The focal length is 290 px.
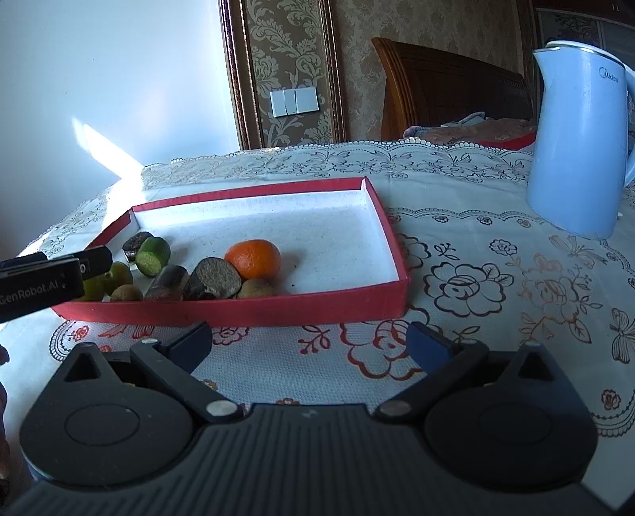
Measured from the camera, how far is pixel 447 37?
1.19 m

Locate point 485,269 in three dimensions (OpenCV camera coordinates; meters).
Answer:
(0.149, 0.015, 0.217)

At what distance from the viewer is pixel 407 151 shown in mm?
535

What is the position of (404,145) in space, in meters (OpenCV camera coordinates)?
(0.195, -0.216, 0.554)

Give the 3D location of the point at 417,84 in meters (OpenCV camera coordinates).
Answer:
(0.469, -0.718, 1.066)

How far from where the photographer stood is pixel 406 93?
3.417 ft

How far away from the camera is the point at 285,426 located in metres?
0.05

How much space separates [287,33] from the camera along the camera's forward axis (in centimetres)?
78.9

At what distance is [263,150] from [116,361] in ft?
2.04

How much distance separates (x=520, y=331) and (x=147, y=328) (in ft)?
0.90

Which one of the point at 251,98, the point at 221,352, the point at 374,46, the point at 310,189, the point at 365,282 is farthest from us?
the point at 374,46

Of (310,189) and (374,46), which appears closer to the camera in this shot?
(310,189)

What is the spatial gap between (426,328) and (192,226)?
1.012 feet

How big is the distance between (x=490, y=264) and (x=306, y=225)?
0.19 meters

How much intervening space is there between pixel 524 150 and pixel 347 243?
4.444 ft

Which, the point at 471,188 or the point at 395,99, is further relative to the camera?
the point at 395,99

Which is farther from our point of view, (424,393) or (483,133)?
(483,133)

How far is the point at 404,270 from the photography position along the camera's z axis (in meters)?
0.18

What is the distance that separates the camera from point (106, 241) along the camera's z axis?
300 millimetres

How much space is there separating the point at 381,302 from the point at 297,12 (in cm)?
103.3

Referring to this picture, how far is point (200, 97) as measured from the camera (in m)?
0.81

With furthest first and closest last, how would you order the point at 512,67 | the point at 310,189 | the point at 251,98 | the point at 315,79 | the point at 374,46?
the point at 512,67
the point at 374,46
the point at 315,79
the point at 251,98
the point at 310,189

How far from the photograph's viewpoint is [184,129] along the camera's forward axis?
837 mm
